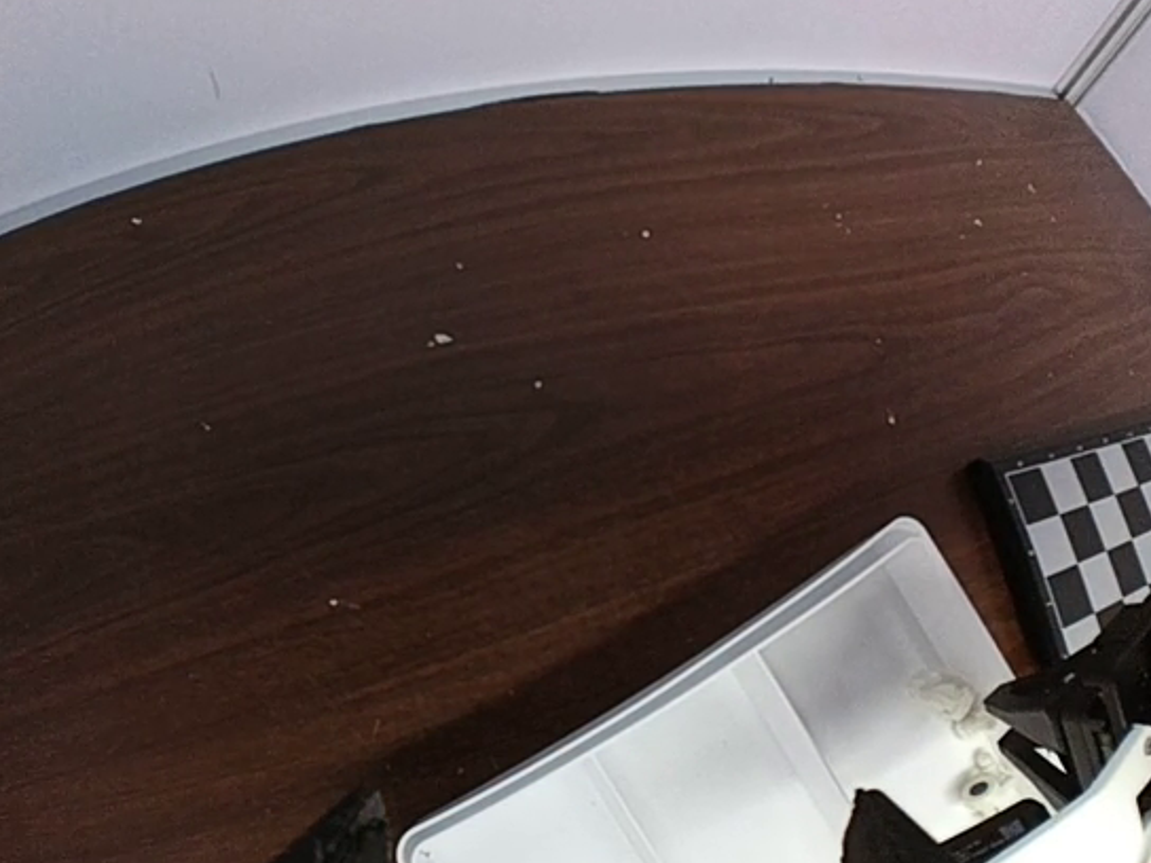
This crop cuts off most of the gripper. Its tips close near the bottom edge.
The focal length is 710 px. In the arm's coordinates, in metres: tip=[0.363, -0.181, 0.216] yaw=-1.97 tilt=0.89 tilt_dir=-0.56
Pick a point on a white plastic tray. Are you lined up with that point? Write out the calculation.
White plastic tray: at (680, 823)
Spot straight below the gripper: (523, 797)
Gap right in the image ≈ 0.068 m
Gap up in the image ≈ -0.012 m
Image right, in the arm's axes = (cos(yaw), sin(yaw)) = (cos(-1.97), sin(-1.97)) = (-0.389, -0.921)
Image up, in the arm's axes = (-sin(yaw), cos(yaw)) = (0.921, -0.389)
Move = gap right × image right + gap up × image up = 0.068 × (-0.389, -0.921) + (-0.012) × (0.921, -0.389) = (-0.038, -0.058) m
New position = tip + move = (0.363, -0.181) + (-0.038, -0.058) = (0.325, -0.239) m
Length of the move = √((-0.038)² + (-0.058)²) = 0.069 m
Lined up (within 0.02 m)? 0.069 ≥ 0.02, so no
